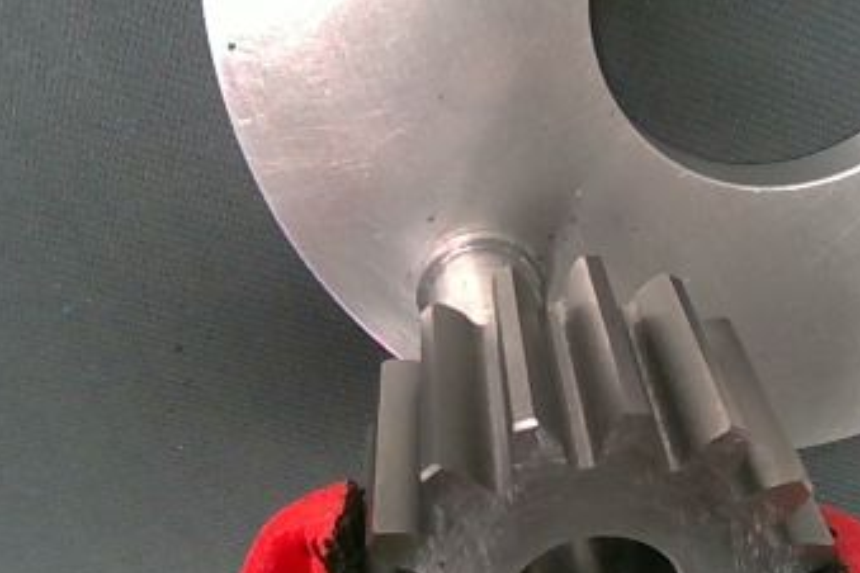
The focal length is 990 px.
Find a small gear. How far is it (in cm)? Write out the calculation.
Pixel: (594, 510)
Opposite edges: (371, 492), (812, 501)
Apparent size = sqrt((812 - 371)**2 + (501 - 492)**2) = 441 px
Real size ~ 3.6 cm
Distance from the camera = focal length * real size / apparent size = 990 * 3.6 / 441 = 8.1 cm
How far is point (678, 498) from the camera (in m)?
0.080
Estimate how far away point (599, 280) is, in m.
0.094
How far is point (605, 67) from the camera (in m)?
0.122
